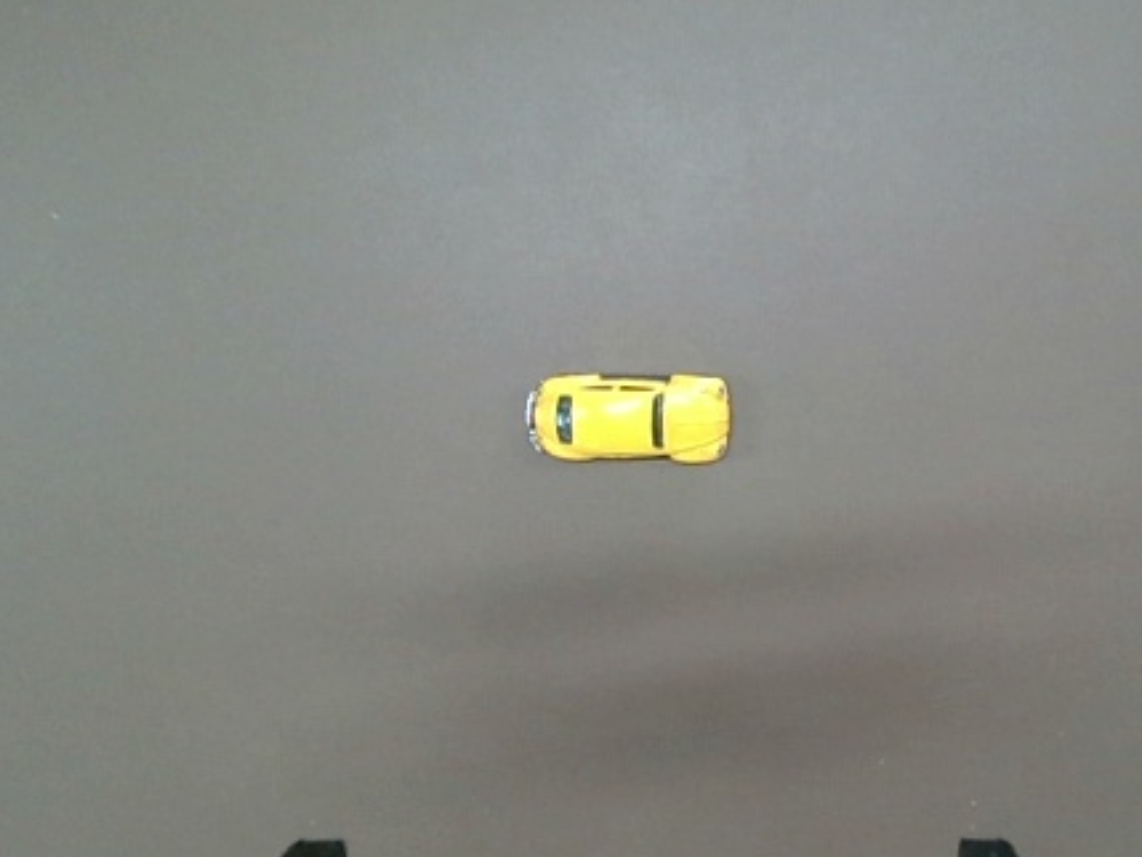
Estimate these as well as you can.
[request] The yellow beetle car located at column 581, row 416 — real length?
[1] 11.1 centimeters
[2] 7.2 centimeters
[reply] 1
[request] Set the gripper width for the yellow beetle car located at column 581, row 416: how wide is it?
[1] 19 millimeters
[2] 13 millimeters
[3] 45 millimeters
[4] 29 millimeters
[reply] 3
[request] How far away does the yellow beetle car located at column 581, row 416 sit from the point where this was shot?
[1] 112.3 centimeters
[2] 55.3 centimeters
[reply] 2
